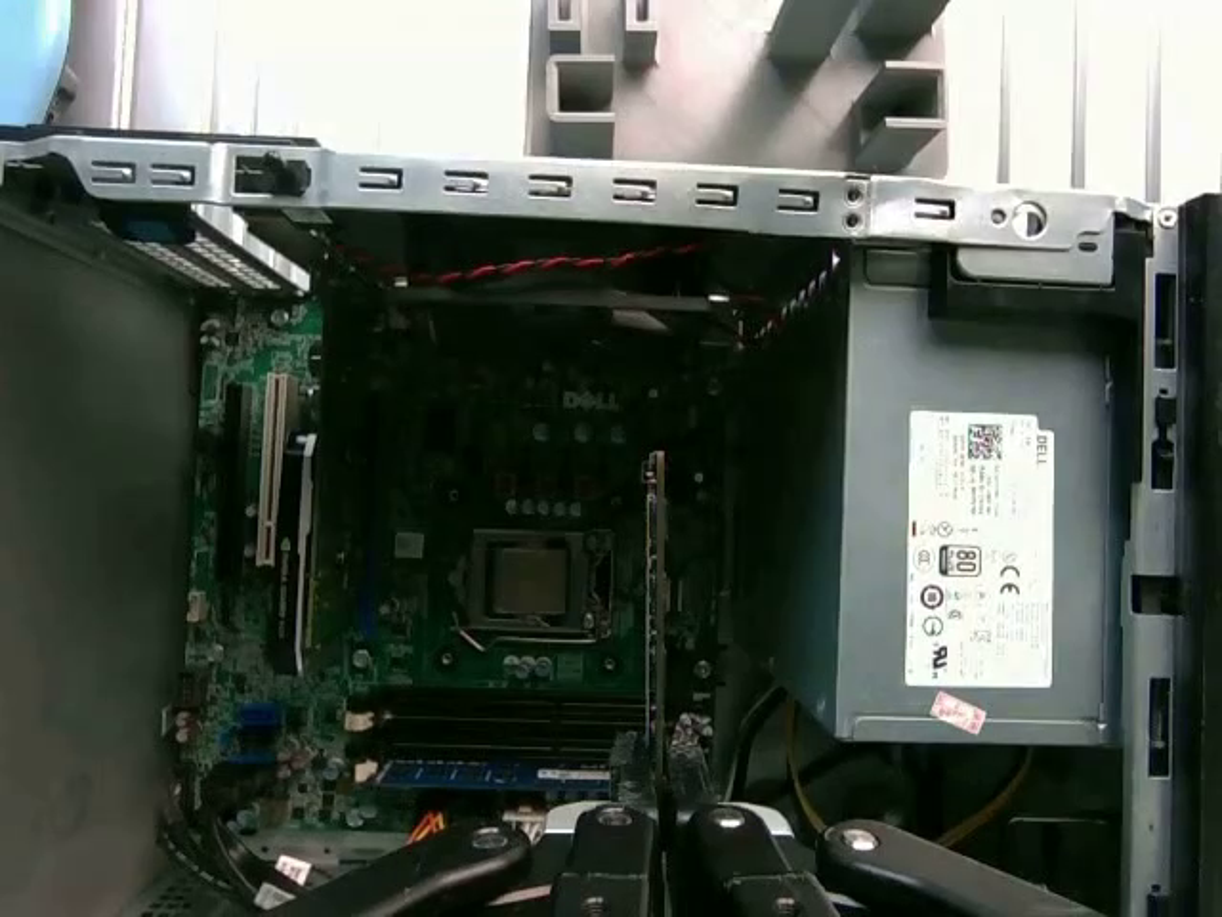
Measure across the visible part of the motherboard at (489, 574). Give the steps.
Physical span: about 24.7 cm
Edges: (193, 554), (726, 590)
Span in the image = sqrt((726 - 193)^2 + (590 - 554)^2) = 534 px
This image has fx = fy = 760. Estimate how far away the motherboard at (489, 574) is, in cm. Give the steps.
Depth = focal length * physical span / span in the image = 760 * 24.7 / 534 = 35.2 cm
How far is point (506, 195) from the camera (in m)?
0.198
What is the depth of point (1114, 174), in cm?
38.2
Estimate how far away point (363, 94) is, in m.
0.367
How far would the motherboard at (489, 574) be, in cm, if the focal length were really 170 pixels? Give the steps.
Depth = focal length * physical span / span in the image = 170 * 24.7 / 534 = 7.9 cm
